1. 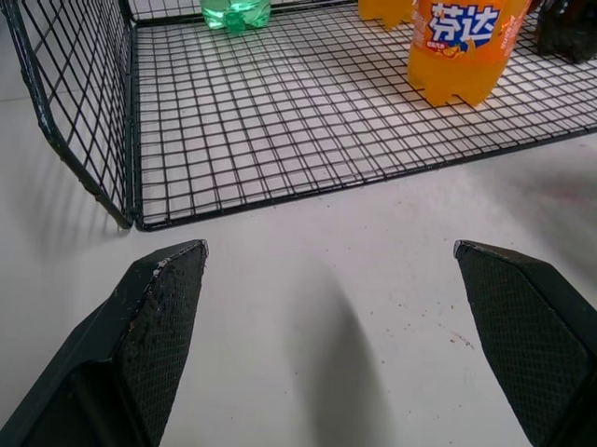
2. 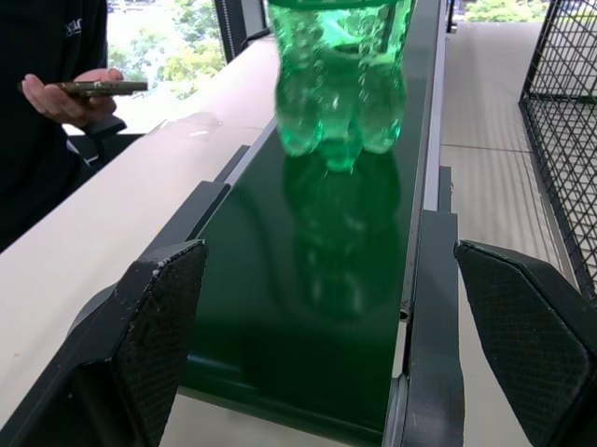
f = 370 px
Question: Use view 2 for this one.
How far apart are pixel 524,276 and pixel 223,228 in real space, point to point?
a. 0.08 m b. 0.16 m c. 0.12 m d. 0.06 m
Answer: c

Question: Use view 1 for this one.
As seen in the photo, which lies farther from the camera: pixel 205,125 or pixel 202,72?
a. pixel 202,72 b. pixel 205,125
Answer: a

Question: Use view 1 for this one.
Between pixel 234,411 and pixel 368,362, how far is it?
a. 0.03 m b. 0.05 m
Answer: b

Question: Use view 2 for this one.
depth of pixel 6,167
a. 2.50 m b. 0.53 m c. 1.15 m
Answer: b

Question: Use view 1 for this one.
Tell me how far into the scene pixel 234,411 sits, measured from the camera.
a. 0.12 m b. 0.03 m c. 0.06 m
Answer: a

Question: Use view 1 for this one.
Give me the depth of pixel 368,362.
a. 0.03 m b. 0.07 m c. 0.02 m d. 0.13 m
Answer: d

